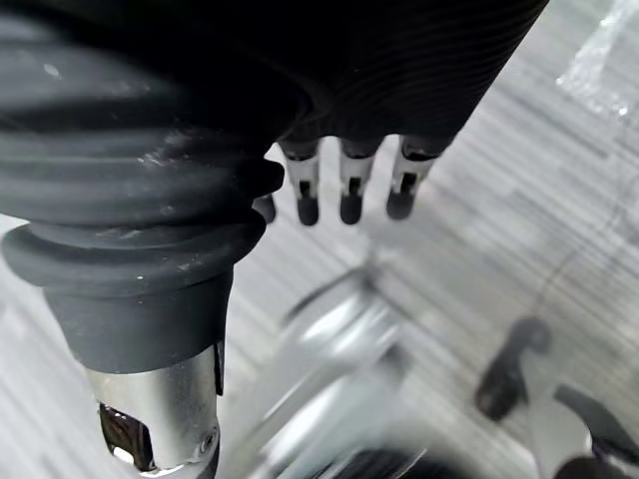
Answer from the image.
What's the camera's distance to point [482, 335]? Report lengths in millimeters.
521
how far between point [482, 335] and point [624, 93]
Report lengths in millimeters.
462
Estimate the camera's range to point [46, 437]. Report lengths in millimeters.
700
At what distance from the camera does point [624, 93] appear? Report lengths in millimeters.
481
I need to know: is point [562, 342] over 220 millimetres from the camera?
Yes.
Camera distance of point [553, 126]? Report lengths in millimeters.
500
